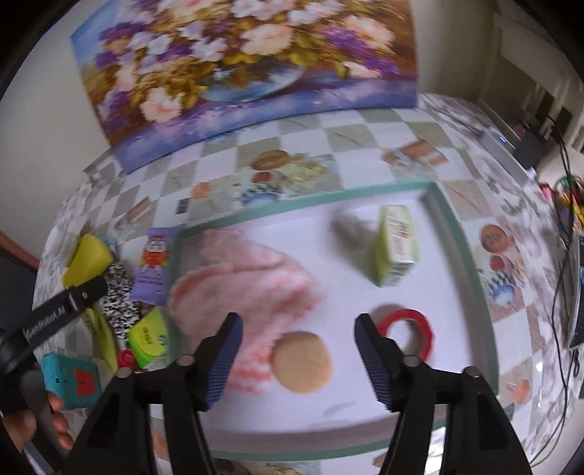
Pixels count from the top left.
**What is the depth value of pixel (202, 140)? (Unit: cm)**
Around 33.7 centimetres

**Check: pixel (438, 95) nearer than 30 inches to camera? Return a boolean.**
True

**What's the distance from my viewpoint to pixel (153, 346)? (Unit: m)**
Around 0.185 metres

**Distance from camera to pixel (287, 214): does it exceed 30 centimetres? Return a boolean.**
False

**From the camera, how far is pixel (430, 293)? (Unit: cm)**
Around 18.6 centimetres

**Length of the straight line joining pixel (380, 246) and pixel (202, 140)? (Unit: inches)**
Around 13.8 inches

